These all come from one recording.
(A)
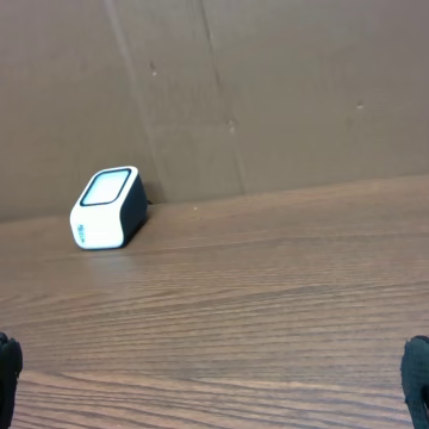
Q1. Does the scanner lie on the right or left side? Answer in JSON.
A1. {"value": "left"}

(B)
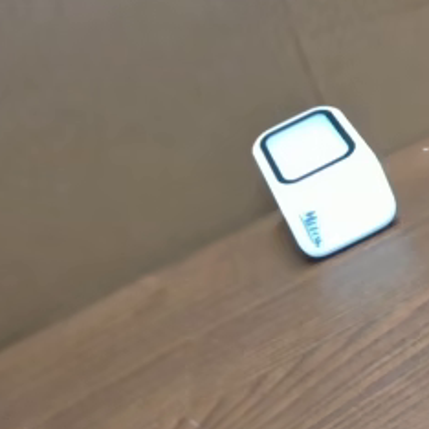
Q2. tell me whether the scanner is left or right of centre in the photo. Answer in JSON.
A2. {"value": "right"}

